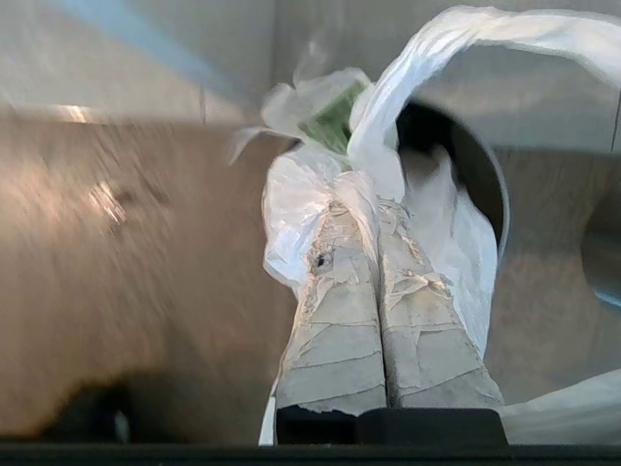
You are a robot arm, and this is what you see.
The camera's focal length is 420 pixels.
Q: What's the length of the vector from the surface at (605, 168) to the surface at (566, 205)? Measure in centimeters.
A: Roughly 8.1 cm in a straight line.
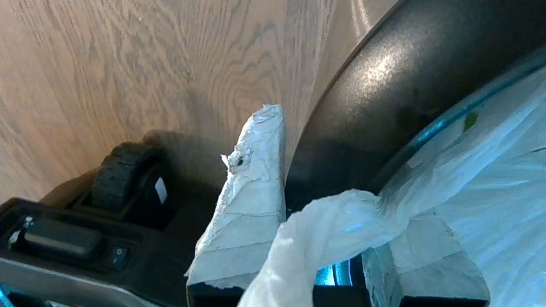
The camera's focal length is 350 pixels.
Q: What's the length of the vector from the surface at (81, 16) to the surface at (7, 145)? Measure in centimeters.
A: Roughly 43.5 cm in a straight line.
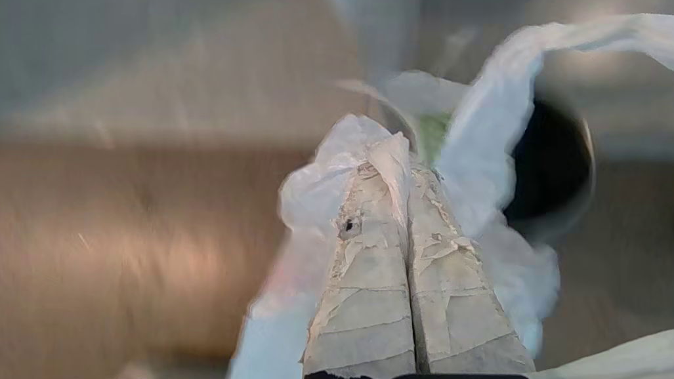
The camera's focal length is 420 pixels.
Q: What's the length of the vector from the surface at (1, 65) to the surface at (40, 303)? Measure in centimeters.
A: Roughly 71.2 cm in a straight line.
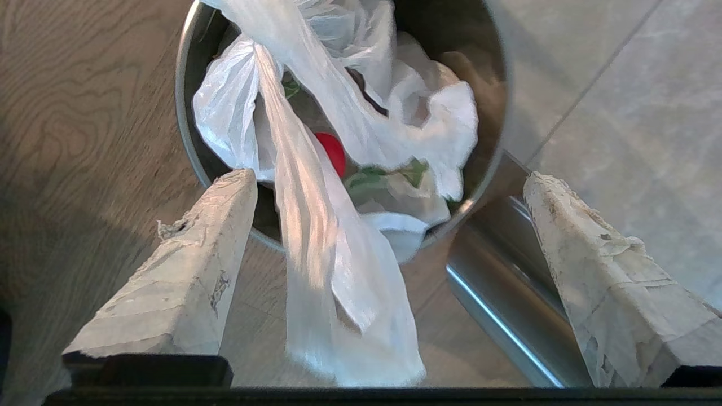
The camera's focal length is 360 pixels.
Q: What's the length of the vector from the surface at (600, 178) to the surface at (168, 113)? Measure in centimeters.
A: Roughly 74.0 cm in a straight line.
